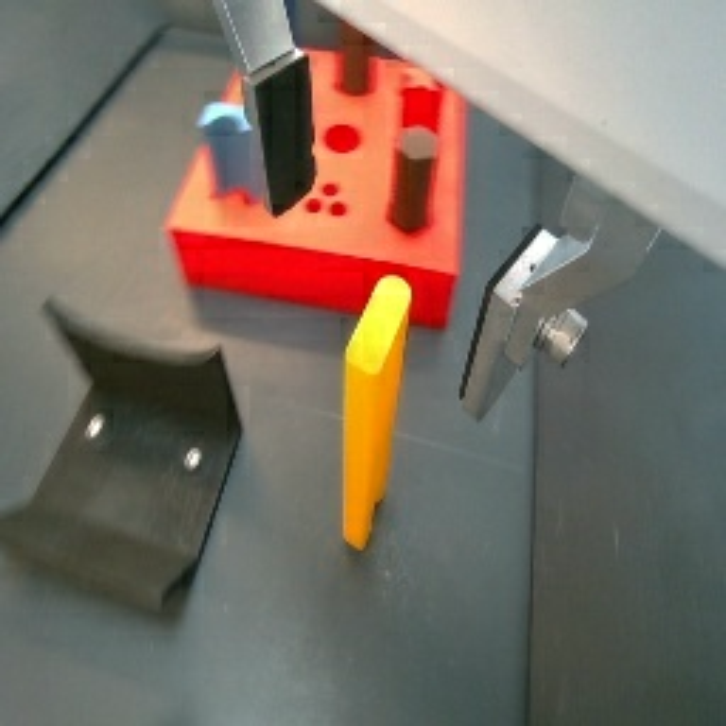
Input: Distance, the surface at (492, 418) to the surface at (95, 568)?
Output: 26.8 centimeters.
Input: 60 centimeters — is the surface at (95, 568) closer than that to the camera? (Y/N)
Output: Y.
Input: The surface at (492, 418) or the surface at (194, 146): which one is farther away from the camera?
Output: The surface at (194, 146).
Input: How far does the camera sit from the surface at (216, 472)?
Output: 30.2 centimeters.
